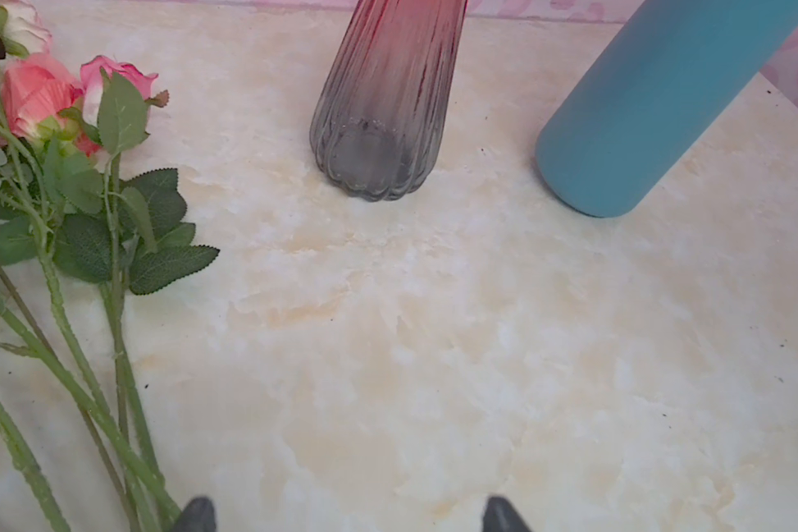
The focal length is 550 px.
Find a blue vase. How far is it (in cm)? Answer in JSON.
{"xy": [712, 23], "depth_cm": 34.8}
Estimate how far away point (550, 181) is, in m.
0.469
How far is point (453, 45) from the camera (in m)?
0.362
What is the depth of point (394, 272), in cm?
39.3
